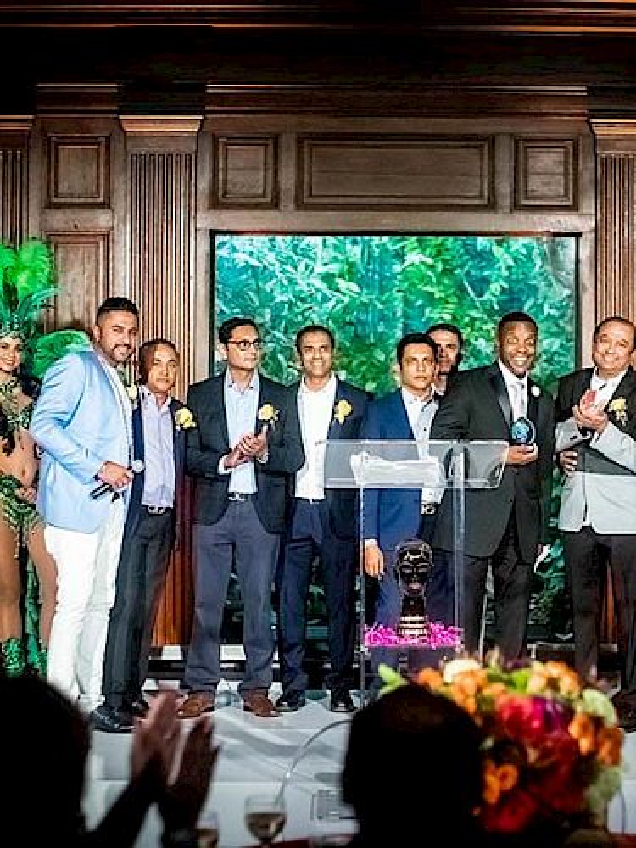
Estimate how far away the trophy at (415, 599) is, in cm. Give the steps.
Opposite edges: (418, 540), (418, 646)
Real size: about 37.8 cm
Size in pixels = 646 - 540 = 106 px
Focal length: about 1610 px
Distance = focal length * real size / size in pixels = 1610 * 37.8 / 106 = 574.1 cm
